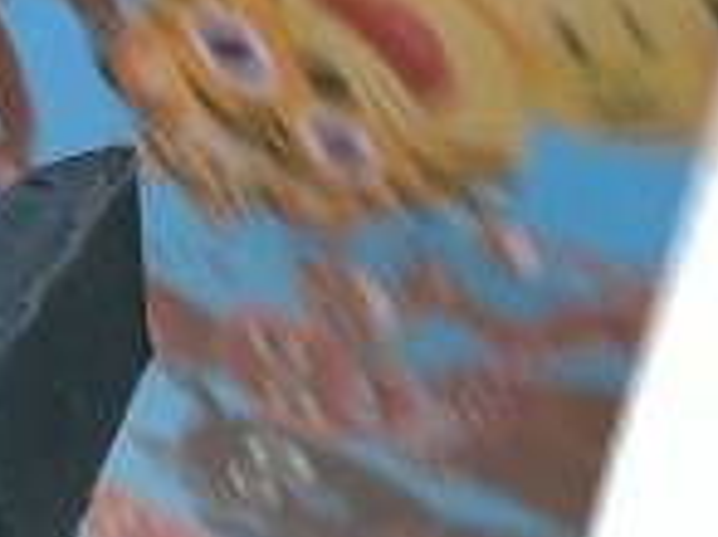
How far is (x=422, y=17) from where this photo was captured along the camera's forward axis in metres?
0.102

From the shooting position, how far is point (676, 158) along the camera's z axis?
0.103 metres

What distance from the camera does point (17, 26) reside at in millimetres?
124

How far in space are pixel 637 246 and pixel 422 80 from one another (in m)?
0.030

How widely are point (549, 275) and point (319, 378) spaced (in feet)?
0.156

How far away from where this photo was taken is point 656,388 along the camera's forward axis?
12.83 inches

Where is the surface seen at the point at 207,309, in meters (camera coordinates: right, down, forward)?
(-0.022, 0.006, 0.155)

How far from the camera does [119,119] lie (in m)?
0.130

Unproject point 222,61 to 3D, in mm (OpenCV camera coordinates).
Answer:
(-15, -23, 116)

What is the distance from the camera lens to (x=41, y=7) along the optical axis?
12.0 cm

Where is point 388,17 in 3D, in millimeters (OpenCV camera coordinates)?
(3, -25, 103)

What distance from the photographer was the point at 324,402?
164mm

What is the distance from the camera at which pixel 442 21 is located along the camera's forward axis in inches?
3.98

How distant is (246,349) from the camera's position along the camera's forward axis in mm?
160
